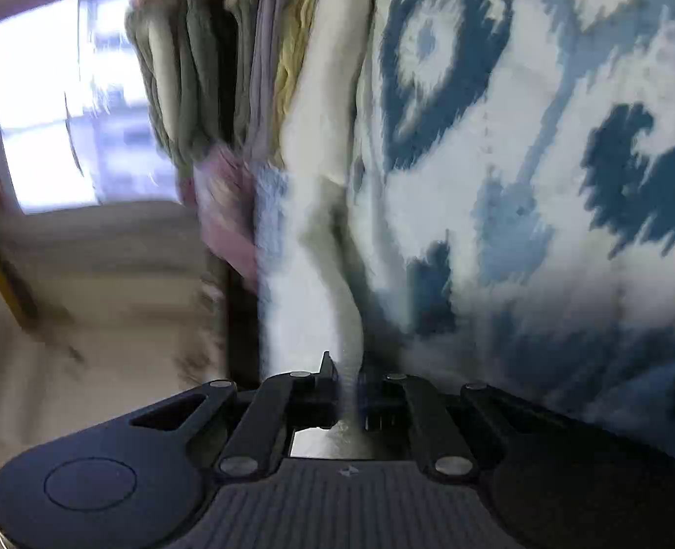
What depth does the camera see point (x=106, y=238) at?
1.81 metres from the camera.
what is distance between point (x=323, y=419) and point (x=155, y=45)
Close to 0.43 metres.
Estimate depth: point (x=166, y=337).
Maybe 2.30 metres.
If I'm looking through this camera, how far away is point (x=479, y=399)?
Approximately 0.08 metres.
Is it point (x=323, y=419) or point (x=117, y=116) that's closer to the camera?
Looks like point (x=323, y=419).
